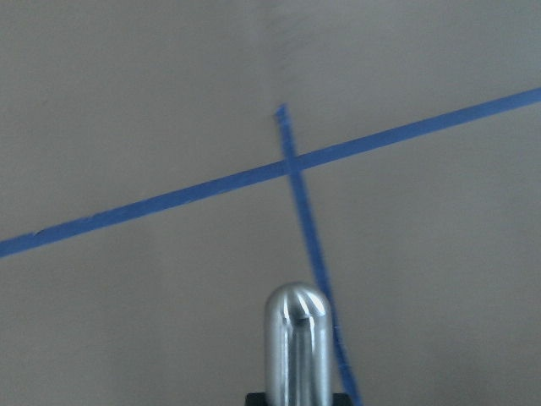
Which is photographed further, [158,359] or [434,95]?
[434,95]

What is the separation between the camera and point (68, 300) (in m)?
0.228

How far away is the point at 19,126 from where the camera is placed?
0.228 metres

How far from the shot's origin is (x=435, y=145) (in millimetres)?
250

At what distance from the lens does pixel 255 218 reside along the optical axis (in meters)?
0.239

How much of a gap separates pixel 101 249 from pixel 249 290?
0.090 metres

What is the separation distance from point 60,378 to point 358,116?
0.776 ft

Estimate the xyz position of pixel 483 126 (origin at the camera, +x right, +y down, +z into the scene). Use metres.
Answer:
(0.137, -0.051, 0.253)

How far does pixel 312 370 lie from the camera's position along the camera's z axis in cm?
12.9

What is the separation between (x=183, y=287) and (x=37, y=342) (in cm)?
8.9

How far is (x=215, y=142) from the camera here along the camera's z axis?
0.780 feet

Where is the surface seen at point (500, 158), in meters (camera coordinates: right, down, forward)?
(0.148, -0.030, 0.254)

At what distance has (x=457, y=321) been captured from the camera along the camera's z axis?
24.8 centimetres

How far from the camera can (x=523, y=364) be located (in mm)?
250

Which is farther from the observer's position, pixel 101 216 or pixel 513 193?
pixel 513 193

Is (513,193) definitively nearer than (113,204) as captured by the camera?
No

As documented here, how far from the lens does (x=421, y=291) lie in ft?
0.810

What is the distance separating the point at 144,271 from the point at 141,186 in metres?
0.051

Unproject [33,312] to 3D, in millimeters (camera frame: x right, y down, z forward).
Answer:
(-137, 62, 226)

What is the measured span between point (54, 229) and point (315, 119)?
0.168 meters

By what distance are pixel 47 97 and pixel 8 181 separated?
54 millimetres
